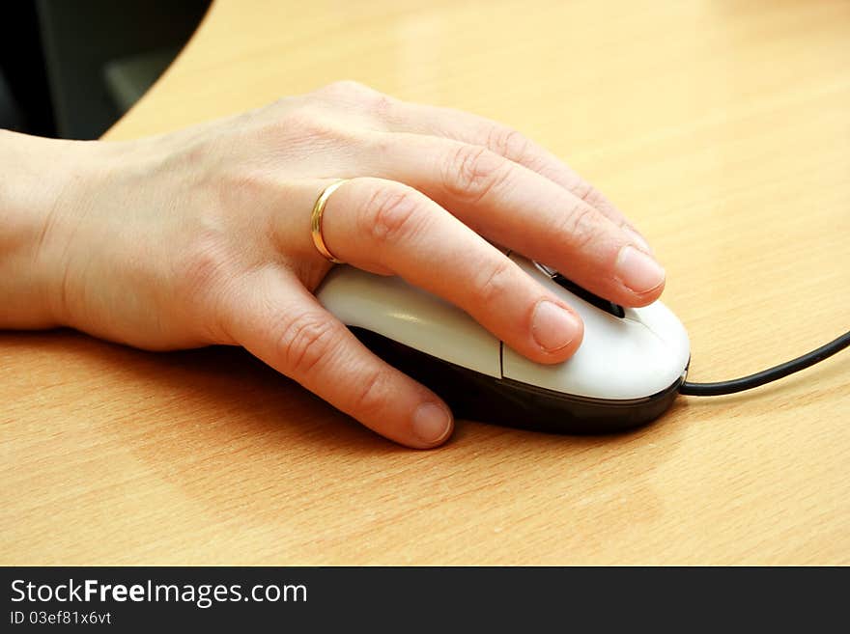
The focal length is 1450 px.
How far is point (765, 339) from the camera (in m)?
0.422
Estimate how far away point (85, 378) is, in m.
0.423
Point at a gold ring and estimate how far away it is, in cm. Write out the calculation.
Location: (319, 220)
Opposite edges: (321, 253), (327, 185)
Apparent size = sqrt((327 - 321)^2 + (253 - 185)^2) = 68 px
Real size: about 1.9 cm
Distance = focal length * real size / apparent size = 1450 * 1.9 / 68 = 40.5 cm
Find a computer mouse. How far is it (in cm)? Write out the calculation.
Location: (507, 379)
Opposite edges: (319, 298), (678, 385)
Apparent size = sqrt((678 - 319)^2 + (385 - 298)^2) = 369 px
Real size: about 10.0 cm
Distance = focal length * real size / apparent size = 1450 * 10.0 / 369 = 39.3 cm
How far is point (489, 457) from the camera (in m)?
0.390
